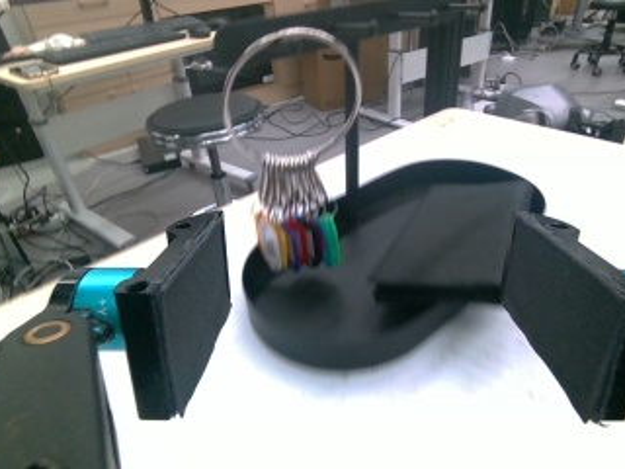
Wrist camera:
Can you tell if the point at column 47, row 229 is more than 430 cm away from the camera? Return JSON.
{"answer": false}

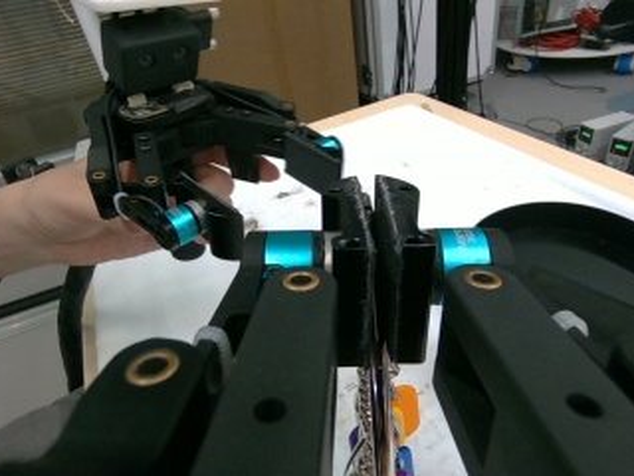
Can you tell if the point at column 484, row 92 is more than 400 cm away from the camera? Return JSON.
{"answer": false}

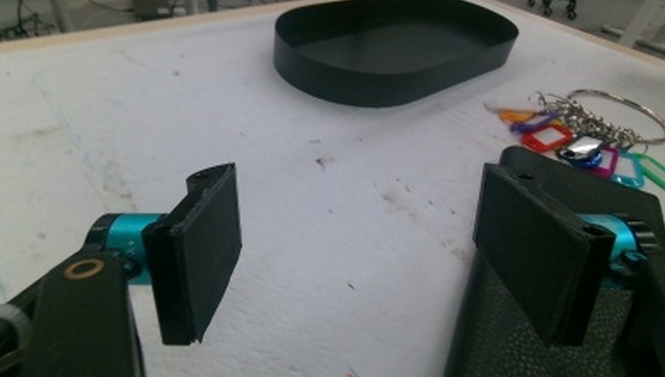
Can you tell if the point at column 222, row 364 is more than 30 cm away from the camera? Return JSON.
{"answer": false}

